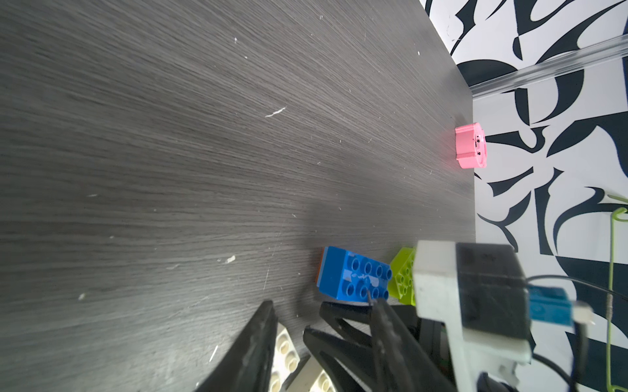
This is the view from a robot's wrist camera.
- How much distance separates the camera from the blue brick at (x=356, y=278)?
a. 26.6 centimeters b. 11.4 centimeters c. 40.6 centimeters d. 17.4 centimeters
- d.
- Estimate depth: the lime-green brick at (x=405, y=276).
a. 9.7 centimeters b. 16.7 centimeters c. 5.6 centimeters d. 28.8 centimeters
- d.
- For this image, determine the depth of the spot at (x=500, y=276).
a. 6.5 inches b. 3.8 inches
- b.
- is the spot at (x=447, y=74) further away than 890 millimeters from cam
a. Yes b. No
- b.
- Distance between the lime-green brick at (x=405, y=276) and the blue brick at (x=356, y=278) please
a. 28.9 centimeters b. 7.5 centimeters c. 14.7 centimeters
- c.
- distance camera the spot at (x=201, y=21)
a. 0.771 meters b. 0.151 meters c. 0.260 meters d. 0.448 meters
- b.
